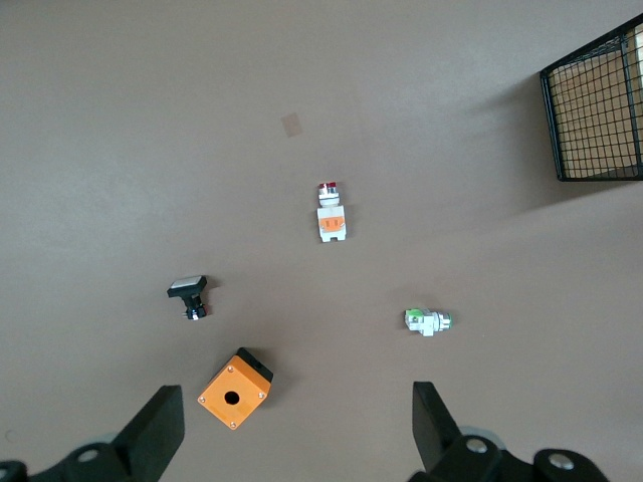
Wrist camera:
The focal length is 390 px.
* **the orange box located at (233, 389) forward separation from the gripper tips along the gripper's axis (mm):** 377
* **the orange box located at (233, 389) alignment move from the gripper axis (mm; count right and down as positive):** (-121, 177)
